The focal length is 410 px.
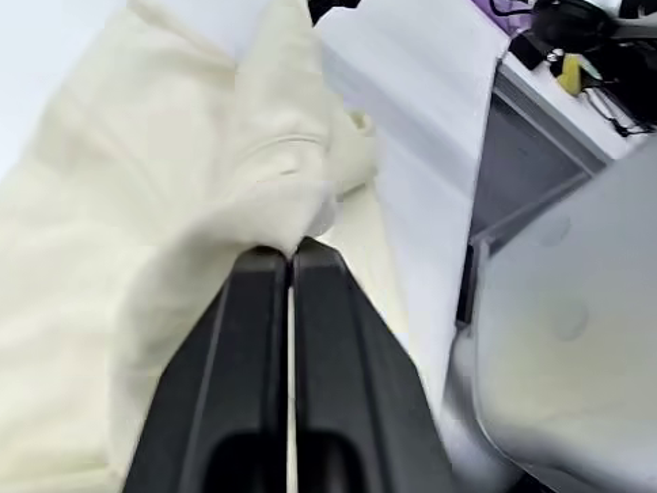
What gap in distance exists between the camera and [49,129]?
215mm

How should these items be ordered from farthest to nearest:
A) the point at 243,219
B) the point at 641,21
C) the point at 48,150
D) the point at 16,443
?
1. the point at 641,21
2. the point at 48,150
3. the point at 16,443
4. the point at 243,219

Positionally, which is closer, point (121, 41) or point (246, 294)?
point (246, 294)

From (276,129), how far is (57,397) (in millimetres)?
128

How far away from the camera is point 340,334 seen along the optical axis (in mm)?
64

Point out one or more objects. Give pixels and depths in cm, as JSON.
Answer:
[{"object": "cloth", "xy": [280, 189], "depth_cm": 9.4}]

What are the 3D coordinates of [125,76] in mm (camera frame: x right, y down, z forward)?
(-129, -108, 260)

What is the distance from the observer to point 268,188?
0.315 feet

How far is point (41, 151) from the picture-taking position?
207mm

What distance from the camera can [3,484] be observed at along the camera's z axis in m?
0.135

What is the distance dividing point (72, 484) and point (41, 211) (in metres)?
0.120

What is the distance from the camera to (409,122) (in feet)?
1.386

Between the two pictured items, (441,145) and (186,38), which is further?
(441,145)

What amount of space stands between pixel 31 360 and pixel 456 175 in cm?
37.2

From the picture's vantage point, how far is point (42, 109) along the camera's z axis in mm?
219

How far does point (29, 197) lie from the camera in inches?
7.56

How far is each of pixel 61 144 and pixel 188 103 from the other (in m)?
0.086

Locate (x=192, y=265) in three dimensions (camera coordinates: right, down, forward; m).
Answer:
(-0.032, 0.004, 0.094)
